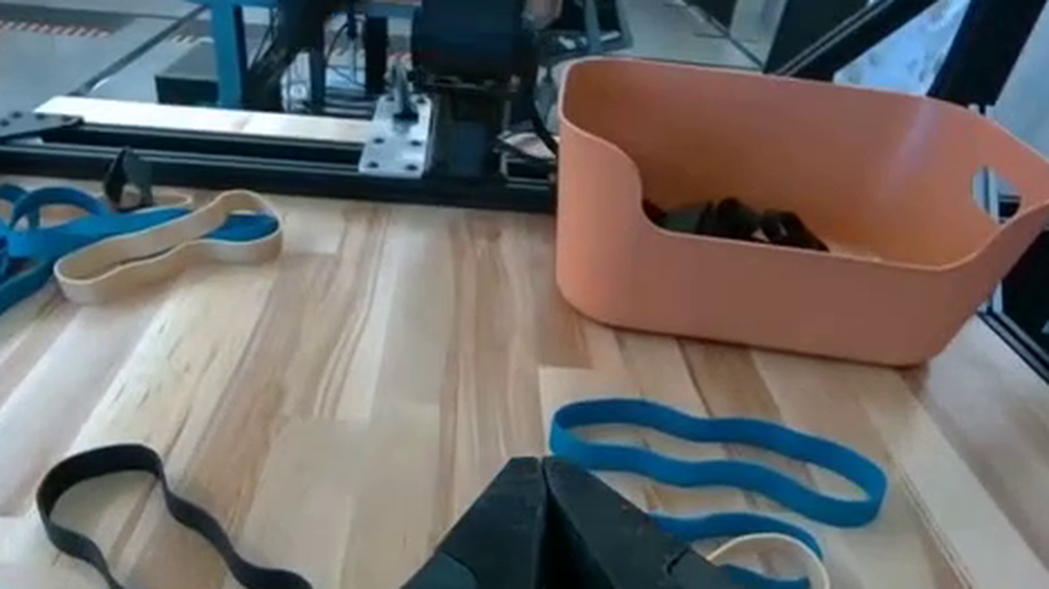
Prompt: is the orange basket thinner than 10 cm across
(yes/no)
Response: No.

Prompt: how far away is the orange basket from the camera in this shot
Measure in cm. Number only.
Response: 52.6

